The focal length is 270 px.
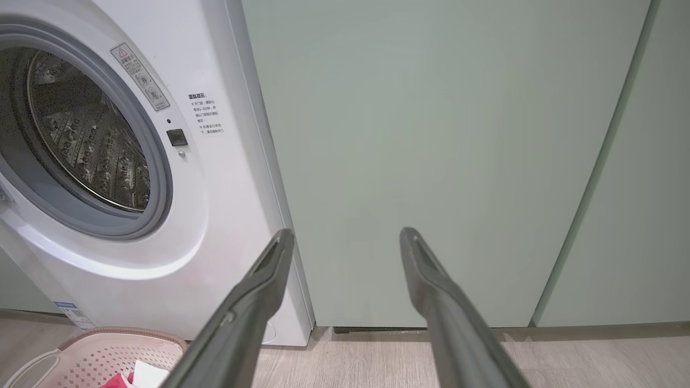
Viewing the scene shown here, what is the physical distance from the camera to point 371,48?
0.914 ft

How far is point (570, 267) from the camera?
16.43 inches

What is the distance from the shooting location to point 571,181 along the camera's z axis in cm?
34.2

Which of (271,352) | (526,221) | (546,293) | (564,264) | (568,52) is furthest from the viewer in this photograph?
(271,352)

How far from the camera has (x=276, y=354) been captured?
1.970 feet

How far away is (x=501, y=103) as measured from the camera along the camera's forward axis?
0.299 m

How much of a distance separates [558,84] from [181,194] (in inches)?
20.48

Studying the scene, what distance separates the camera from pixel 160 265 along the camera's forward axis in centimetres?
49.4

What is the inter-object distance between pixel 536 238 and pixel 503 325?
0.694ft

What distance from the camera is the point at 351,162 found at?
34.9 cm

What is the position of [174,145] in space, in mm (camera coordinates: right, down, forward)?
(-238, -100, 361)

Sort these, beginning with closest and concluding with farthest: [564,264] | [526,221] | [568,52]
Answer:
[568,52], [526,221], [564,264]

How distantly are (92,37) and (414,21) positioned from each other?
14.86 inches

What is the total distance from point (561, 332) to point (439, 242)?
435 mm

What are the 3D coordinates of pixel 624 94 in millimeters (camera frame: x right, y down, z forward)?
(320, -140, 282)

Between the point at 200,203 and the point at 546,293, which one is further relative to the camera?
the point at 546,293

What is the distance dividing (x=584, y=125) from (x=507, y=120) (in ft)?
0.307

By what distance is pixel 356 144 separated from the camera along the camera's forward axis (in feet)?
1.103

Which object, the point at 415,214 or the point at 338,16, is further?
the point at 415,214

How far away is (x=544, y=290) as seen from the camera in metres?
0.457

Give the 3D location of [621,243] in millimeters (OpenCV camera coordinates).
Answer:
(424, 41, 385)

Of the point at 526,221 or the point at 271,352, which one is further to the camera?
the point at 271,352
